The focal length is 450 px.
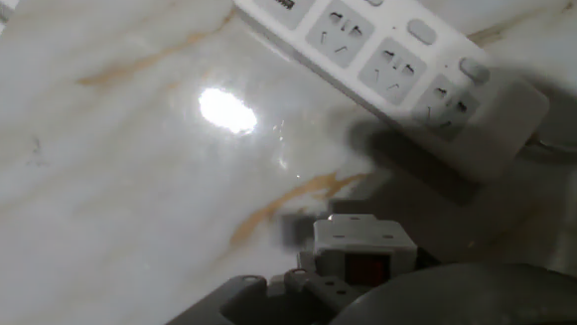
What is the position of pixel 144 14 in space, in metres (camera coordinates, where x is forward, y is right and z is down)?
(0.316, -0.102, -0.105)

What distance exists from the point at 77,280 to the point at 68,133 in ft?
0.353

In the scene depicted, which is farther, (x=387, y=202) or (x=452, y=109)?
(x=387, y=202)

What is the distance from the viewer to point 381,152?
1.068 ft

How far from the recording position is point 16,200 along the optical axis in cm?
32.5

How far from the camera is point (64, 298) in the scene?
0.331 meters

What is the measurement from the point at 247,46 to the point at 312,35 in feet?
0.179

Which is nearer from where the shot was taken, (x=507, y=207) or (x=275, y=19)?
(x=275, y=19)

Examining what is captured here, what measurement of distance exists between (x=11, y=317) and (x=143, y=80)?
0.201m

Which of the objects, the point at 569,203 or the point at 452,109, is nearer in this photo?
the point at 452,109

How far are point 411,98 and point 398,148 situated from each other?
0.151 feet

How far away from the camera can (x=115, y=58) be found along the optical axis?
318mm

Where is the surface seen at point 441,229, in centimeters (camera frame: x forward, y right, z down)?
(33.0, 11.1, 4.8)

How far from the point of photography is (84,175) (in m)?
0.325

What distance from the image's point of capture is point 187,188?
0.326 meters

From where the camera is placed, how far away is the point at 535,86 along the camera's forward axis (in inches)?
12.73

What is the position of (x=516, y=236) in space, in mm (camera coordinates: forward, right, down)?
(331, 166, 53)

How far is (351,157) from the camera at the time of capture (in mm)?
326

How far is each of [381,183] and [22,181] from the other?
0.260 metres

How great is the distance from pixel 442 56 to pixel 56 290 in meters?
0.317

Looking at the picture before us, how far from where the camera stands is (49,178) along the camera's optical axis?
324mm
